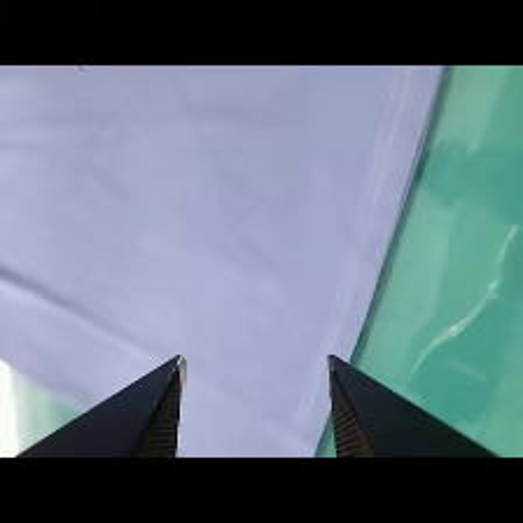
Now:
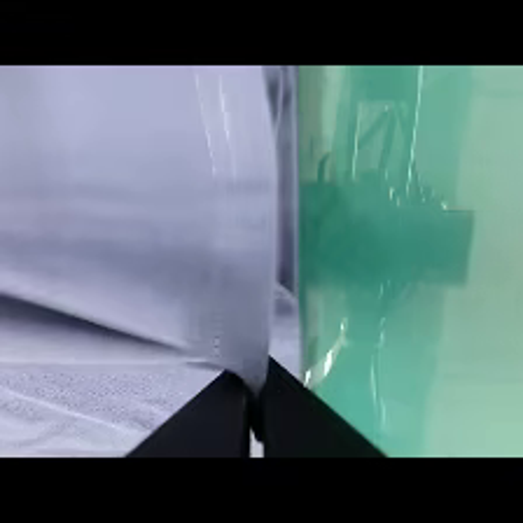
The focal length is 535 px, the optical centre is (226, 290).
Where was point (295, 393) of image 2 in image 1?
on the gripper
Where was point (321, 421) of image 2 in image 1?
on the gripper
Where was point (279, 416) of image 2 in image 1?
on the gripper
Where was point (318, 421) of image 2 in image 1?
on the gripper
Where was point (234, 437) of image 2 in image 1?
on the gripper
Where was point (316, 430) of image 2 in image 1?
on the gripper
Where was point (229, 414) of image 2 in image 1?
on the gripper
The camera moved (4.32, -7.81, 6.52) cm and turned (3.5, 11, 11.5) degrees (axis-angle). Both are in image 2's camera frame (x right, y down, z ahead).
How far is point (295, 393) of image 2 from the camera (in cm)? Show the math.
In image 1: it moves with the camera, so can't triangulate
Depth: about 13.6 cm
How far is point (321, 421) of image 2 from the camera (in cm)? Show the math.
In image 1: it moves with the camera, so can't triangulate
Depth: about 12.0 cm
